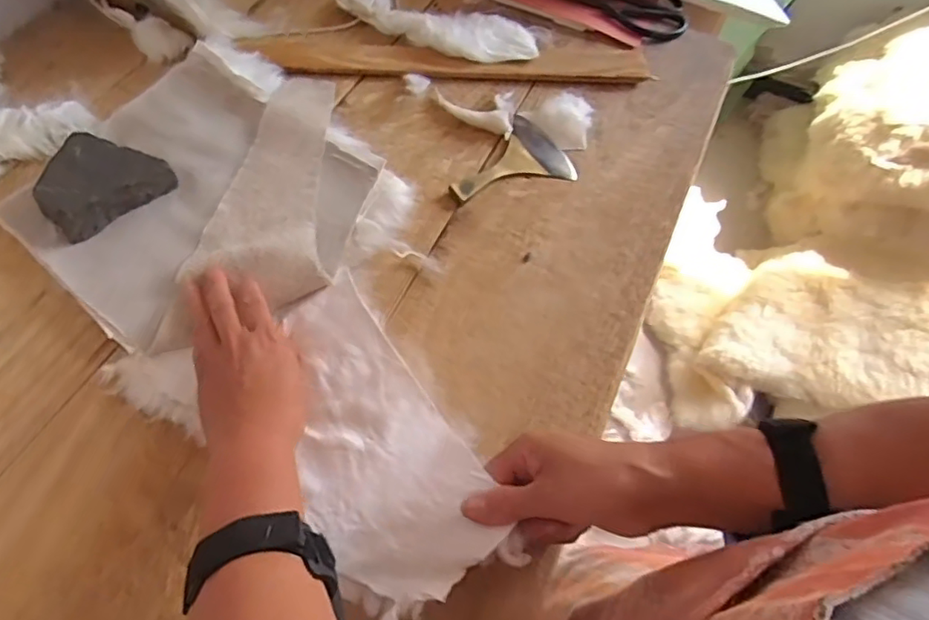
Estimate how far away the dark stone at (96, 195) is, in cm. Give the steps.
Edge pixels: (53, 226), (165, 161)
True size ~ 12.0 cm
Size in the image = sqrt((165 - 53)**2 + (226 - 161)**2) = 129 px
Focal length ~ 590 px
Depth = focal length * true size / size in the image = 590 * 12.0 / 129 = 54.9 cm
